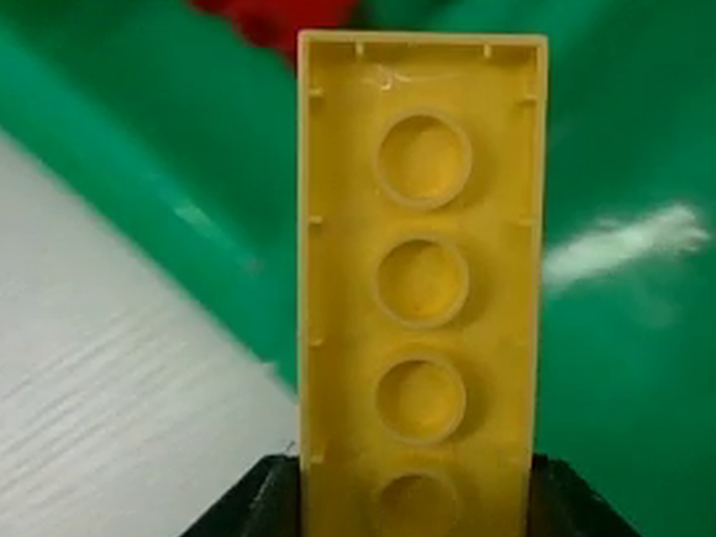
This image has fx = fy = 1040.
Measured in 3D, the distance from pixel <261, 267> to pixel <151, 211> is 0.033 meters.
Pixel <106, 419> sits 0.282 meters from the camera.
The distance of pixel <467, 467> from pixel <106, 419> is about 0.167 meters.
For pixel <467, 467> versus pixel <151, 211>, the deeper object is pixel <151, 211>.
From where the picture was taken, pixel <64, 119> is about 0.254 meters away.
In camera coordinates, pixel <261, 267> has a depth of 0.239 meters.
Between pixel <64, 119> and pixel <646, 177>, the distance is 0.146 meters.
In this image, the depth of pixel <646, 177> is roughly 0.270 meters.
